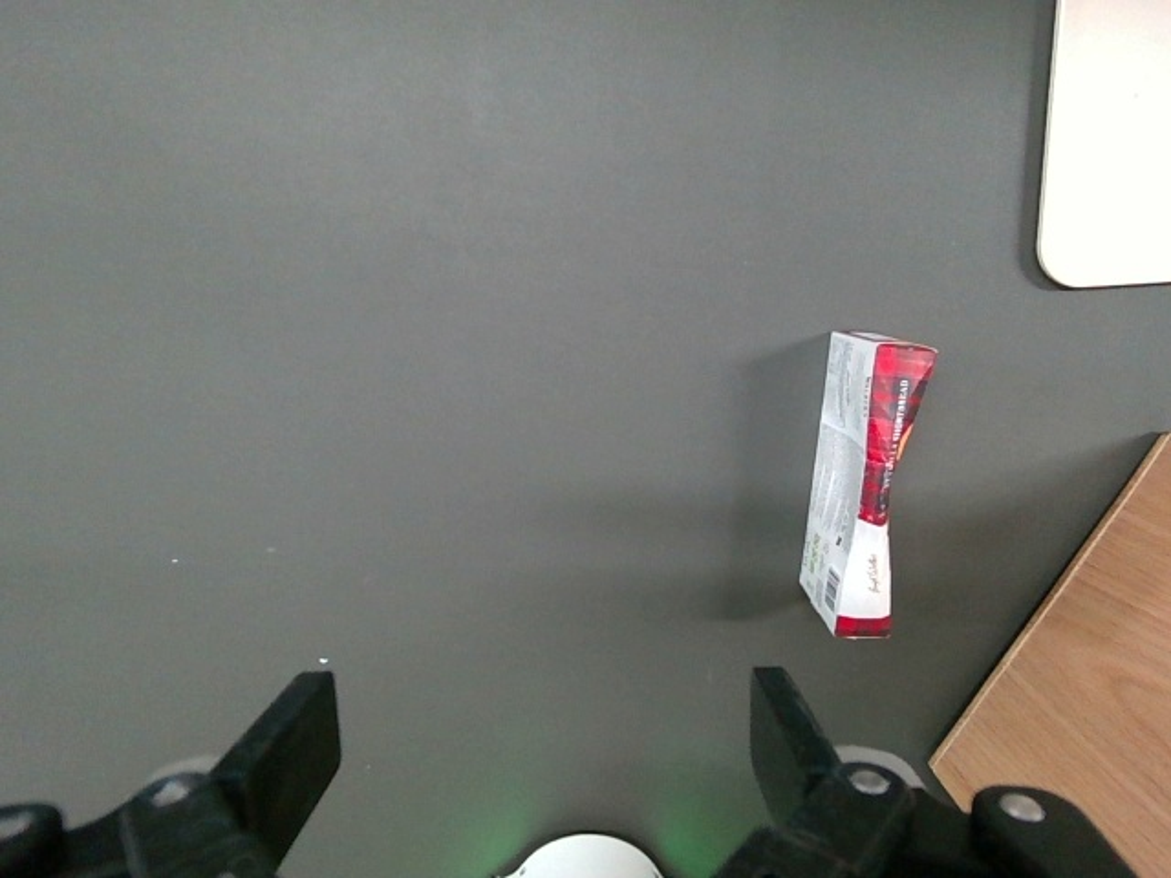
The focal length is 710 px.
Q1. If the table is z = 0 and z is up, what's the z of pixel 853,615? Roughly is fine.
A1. roughly 4 inches

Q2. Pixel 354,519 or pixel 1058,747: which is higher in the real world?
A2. pixel 1058,747

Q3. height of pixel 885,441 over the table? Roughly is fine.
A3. roughly 4 inches

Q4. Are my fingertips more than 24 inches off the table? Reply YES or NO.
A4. NO

